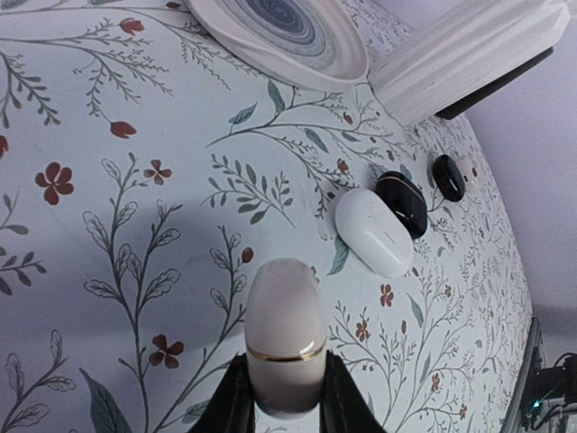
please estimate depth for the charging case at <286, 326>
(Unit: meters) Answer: Maybe 0.071 m.
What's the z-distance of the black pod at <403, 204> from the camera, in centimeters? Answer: 20.4 cm, roughly.
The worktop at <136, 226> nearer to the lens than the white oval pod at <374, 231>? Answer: yep
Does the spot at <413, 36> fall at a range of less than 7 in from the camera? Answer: nope
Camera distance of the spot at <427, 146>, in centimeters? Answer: That's 33.6 cm.
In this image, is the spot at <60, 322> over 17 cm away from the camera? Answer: nope
